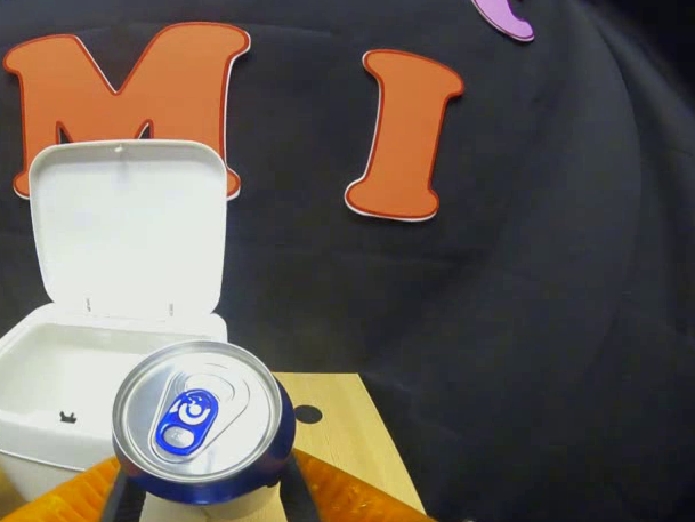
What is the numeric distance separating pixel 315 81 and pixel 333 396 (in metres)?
0.58

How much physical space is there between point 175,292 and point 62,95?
34.6cm

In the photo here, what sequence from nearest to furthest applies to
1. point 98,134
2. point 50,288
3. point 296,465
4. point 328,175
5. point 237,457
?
point 237,457
point 296,465
point 50,288
point 98,134
point 328,175

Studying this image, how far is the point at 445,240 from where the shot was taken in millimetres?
594

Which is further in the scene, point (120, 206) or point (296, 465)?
point (120, 206)

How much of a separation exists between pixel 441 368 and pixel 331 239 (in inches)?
14.61

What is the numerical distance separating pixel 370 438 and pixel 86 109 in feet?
2.30

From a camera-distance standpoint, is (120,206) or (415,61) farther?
(415,61)

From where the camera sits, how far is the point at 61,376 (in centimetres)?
27.1

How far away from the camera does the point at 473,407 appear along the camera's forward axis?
665 millimetres

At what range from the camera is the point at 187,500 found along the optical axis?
0.08 m

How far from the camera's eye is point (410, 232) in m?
0.57

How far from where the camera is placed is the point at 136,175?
10.14 inches

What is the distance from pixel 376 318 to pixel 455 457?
1.333 feet

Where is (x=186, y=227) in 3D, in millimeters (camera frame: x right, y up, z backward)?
(-135, 34, -289)

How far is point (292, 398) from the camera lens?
0.61 metres

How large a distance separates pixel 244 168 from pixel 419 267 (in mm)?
331

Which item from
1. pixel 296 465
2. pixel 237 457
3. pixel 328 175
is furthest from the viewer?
pixel 328 175

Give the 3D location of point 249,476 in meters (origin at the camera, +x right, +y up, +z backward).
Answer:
(-0.024, -0.073, -0.089)

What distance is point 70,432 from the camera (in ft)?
0.44

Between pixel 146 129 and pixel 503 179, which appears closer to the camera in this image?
pixel 146 129

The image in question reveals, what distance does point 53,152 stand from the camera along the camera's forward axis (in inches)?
8.67

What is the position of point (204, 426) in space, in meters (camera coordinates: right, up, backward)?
(-0.039, -0.055, -0.091)
